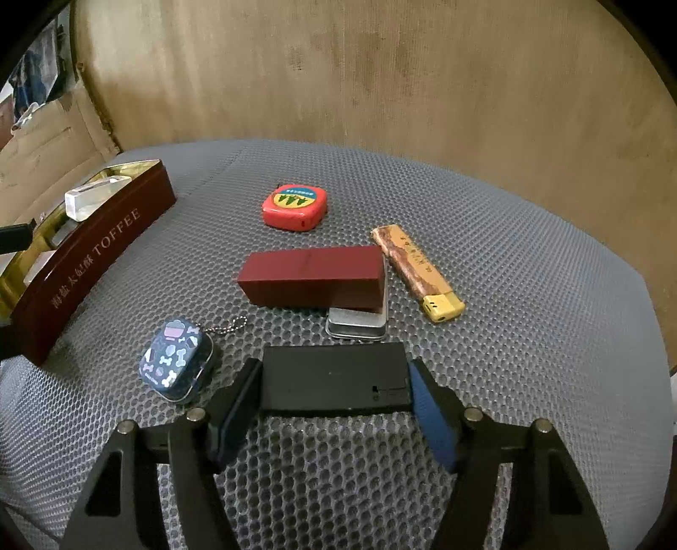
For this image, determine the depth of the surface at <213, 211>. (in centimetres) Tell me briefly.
The distance from the camera to the surface at <213, 211> is 21.2cm.
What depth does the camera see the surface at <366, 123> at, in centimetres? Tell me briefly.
The range from the camera to the surface at <366, 123> is 26.2cm.
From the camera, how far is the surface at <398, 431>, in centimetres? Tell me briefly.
The camera is separated from the surface at <398, 431> by 10.7cm.
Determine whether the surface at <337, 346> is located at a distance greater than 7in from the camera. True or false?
false
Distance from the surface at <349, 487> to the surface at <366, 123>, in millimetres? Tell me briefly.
The 3D distance between the surface at <366, 123> and the surface at <349, 487> comes to 333mm.
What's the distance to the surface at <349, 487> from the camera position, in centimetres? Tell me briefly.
In camera coordinates, the surface at <349, 487> has a depth of 9.3cm.
